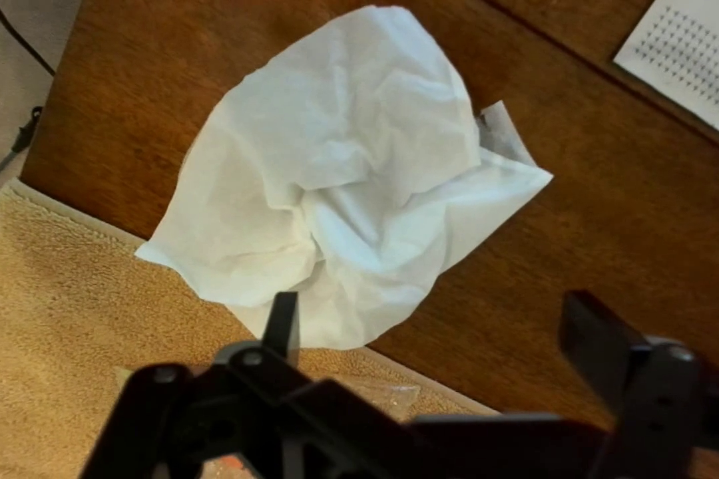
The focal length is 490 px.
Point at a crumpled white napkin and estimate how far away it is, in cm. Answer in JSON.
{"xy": [345, 193], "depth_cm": 20.8}
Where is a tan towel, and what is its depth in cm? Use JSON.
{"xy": [64, 312], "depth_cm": 27.4}
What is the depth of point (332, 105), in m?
0.200
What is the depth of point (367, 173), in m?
0.209
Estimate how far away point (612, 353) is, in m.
0.130
